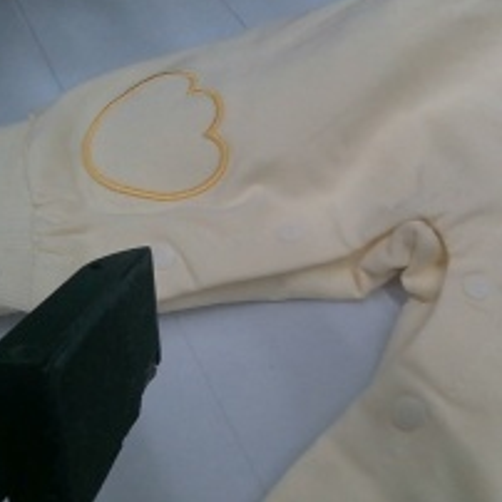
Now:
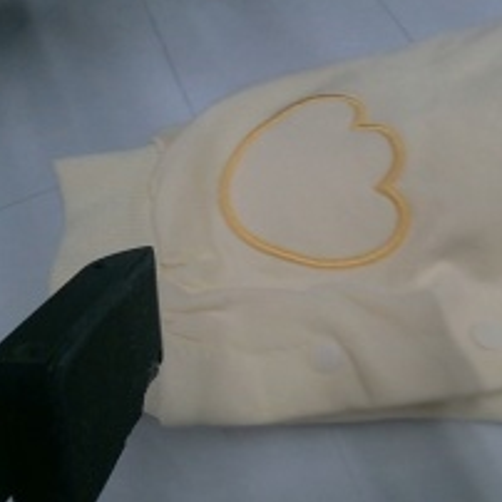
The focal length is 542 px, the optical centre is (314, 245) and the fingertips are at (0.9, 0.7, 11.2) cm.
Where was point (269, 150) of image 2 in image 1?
[123, 115]
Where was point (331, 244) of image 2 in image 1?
[171, 180]
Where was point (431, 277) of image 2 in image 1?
[247, 196]
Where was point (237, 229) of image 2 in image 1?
[97, 177]
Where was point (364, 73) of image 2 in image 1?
[200, 55]
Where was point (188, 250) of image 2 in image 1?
[55, 192]
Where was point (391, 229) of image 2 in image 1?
[216, 164]
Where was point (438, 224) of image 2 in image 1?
[250, 156]
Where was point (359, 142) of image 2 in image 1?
[192, 103]
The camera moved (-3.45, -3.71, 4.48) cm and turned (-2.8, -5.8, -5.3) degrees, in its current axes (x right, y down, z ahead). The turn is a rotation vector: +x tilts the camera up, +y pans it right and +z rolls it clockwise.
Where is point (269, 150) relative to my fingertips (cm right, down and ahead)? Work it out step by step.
In image 1: (123, 115)
Lens distortion: small
Without the rotation = (123, 115) rotated by (2.8, 5.8, 5.3) degrees = (194, 76)
Shift in x = 194 - 269 = -75 px
Pixels from centre = 194 - 314 = -120 px
Depth = (focal length * move right - pixels from centre * move ahead) / shift = (542 * (-3.45) - (-120) * 4.48) / (-75) = (-1869.9 - (-537.6)) / (-75) = -1332.3 / (-75) = 17.8 cm
Right of the camera = (x - centre x) * depth / focal length = (269 - 314) * 17.8 / 542 = -1.5 cm
Down from the camera = (y - centre y) * depth / focal length = (150 - 245) * 17.8 / 542 = -3.1 cm
From the fingertips = (right, down, depth) - fingertips = (-1.5, -3.1, 17.8) - (0.9, 0.7, 11.2) = (-2.4, -3.8, 6.6) cm
Would the fingertips close on that exact spot? no
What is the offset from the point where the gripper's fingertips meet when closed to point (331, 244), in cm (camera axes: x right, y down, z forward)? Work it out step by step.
In image 1: (171, 180)
Lens distortion: small
Without the rotation = (171, 180) rotated by (2.8, 5.8, 5.3) degrees = (235, 144)
Shift in y = 144 - 244 = -100 px
Pixels from centre = 144 - 245 = -101 px
Depth = (focal length * move down - pixels from centre * move ahead) / shift = (542 * (-3.71) - (-101) * 4.48) / (-100) = (-2010.82 - (-452.48)) / (-100) = -1558.34 / (-100) = 15.6 cm
Right of the camera = (x - centre x) * depth / focal length = (331 - 314) * 15.6 / 542 = 0.5 cm
Down from the camera = (y - centre y) * depth / focal length = (244 - 245) * 15.6 / 542 = 0.0 cm
From the fingertips = (right, down, depth) - fingertips = (0.5, 0.0, 15.6) - (0.9, 0.7, 11.2) = (-0.4, -0.7, 4.4) cm
Would the fingertips close on that exact spot? no
